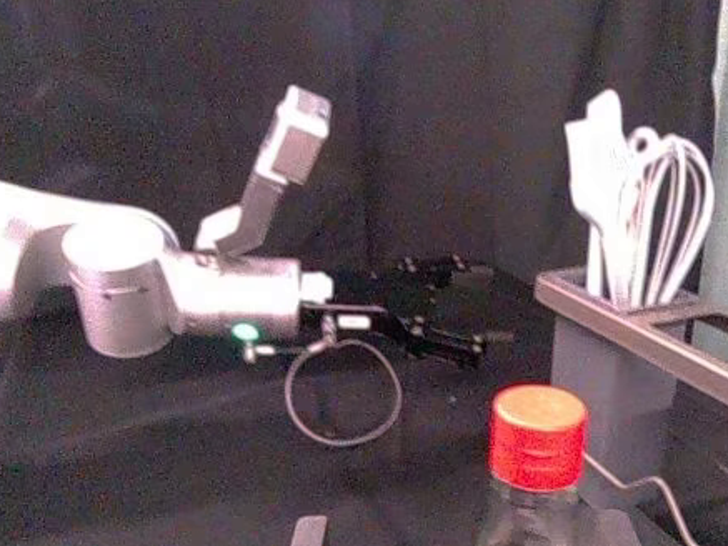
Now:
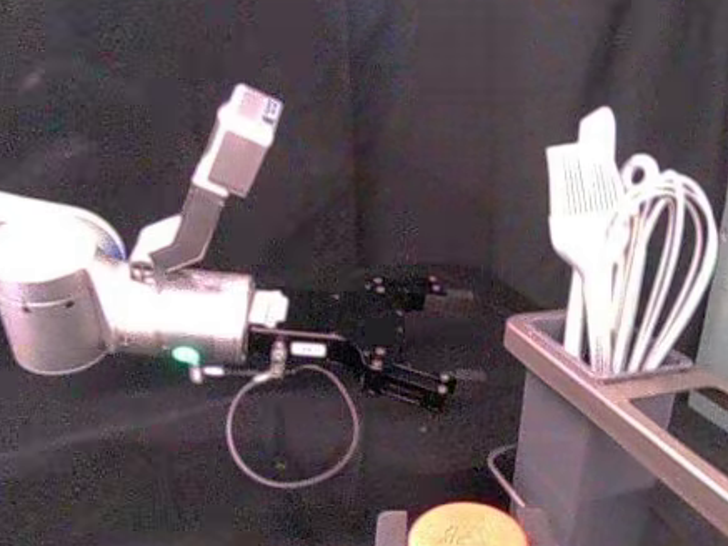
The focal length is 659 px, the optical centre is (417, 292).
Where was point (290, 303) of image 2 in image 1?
[335, 282]
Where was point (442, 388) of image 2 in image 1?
[476, 348]
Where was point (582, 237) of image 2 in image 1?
[599, 197]
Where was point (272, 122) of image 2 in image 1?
[324, 117]
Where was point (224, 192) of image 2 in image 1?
[283, 180]
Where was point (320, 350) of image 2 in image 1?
[364, 322]
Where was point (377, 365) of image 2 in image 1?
[417, 330]
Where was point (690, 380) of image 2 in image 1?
[698, 309]
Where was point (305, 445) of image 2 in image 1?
[351, 414]
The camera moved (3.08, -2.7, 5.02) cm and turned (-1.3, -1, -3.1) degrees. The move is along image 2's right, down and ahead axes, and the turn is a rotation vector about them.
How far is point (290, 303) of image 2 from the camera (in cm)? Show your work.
In image 1: (335, 282)
Lens distortion: small
With the camera's turn undone = (335, 282) rotated by (1.3, 1, 3.1) degrees = (348, 263)
Parallax in x = 348 - 290 = 58 px
Pixels from centre = 348 - 417 = -69 px
Depth = (focal length * move right - pixels from centre * move ahead) / parallax = (659 * 3.08 - (-69) * 5.02) / 58 = (2029.72 - (-346.38)) / 58 = 2376.1 / 58 = 41.0 cm
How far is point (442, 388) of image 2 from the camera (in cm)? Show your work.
In image 1: (476, 348)
Lens distortion: small
With the camera's turn undone = (476, 348) rotated by (1.3, 1, 3.1) degrees = (485, 336)
Parallax in y = 336 - 388 = -52 px
Pixels from centre = 336 - 292 = 44 px
Depth = (focal length * move down - pixels from centre * move ahead) / parallax = (659 * (-2.7) - 44 * 5.02) / (-52) = (-1779.3 - 220.88) / (-52) = -2000.18 / (-52) = 38.5 cm
